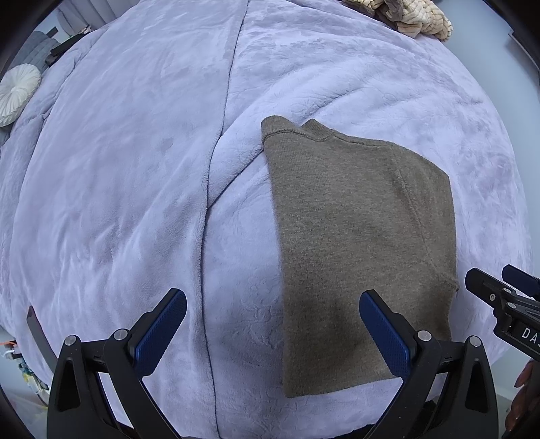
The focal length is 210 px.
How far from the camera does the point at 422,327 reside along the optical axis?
0.530 feet

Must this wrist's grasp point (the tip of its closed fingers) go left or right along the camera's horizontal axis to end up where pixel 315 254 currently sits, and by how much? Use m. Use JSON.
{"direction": "right", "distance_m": 0.037}

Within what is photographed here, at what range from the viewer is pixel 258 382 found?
17.2cm

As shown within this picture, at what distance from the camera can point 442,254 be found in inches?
7.05

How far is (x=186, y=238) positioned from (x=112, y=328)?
0.546 ft

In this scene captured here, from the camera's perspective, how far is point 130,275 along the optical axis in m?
0.20

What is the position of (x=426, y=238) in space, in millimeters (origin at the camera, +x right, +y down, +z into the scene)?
(167, 10, 180)

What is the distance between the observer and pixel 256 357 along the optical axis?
0.18 m

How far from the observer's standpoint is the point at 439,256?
17.8cm

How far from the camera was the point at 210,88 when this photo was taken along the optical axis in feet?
0.80

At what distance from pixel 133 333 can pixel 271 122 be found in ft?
0.75

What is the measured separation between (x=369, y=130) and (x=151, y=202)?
281 mm

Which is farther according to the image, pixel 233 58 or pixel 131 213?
pixel 233 58

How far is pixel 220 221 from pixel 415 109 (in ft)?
1.09

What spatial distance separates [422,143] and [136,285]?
41.8 centimetres

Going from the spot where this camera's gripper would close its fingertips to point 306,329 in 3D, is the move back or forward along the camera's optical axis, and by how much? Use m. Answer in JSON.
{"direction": "forward", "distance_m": 0.028}

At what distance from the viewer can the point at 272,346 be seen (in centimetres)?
17.8

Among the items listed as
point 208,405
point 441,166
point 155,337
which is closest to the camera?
point 155,337

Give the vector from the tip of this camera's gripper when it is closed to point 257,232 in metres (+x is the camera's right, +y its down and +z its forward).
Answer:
(-0.013, -0.032, 0.074)

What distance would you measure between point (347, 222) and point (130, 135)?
12.31 inches

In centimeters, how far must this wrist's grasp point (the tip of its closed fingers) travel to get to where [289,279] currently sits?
4.4

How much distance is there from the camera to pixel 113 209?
0.700ft

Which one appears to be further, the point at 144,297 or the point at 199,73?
the point at 199,73

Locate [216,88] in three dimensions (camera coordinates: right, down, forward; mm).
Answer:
(-78, -200, 242)

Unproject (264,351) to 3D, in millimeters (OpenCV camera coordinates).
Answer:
(-7, 118, 178)

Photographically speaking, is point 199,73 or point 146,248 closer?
point 146,248

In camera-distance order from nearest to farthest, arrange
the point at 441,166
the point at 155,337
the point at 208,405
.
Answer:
the point at 155,337, the point at 208,405, the point at 441,166
